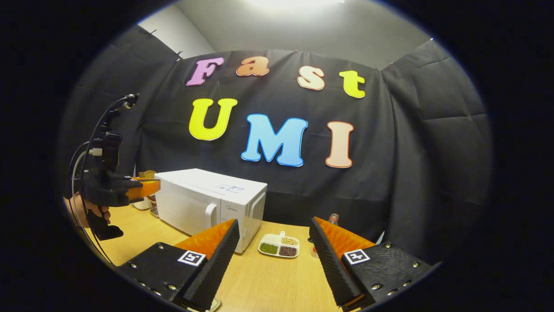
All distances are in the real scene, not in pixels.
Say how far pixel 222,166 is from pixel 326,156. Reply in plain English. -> The direct distance between pixel 222,166 and pixel 326,156 works out to 59.6 cm.
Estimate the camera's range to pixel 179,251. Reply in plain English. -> Along the camera's viewing axis, pixel 179,251 is 5.8 cm out.
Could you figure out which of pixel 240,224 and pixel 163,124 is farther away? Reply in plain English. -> Of pixel 240,224 and pixel 163,124, the more remote from the camera is pixel 163,124.
